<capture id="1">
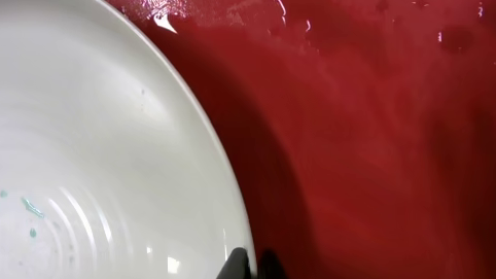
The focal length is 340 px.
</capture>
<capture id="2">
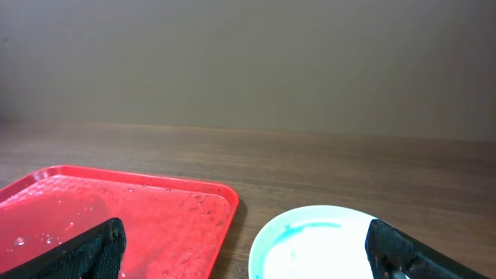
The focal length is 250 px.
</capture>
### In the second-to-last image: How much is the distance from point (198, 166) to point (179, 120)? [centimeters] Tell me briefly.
The distance is about 1.5 cm.

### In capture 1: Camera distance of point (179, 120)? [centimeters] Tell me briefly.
Maybe 10.0 cm.

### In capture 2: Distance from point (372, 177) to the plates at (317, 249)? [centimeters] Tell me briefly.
Around 19.9 cm.

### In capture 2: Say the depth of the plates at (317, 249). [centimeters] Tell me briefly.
29.5 cm, roughly.

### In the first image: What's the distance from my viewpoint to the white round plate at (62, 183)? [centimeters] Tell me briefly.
Depth: 11.2 cm.

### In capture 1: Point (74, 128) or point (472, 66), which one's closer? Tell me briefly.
The closer one is point (472, 66).

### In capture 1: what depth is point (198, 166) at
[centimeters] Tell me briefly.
Maybe 10.0 cm.

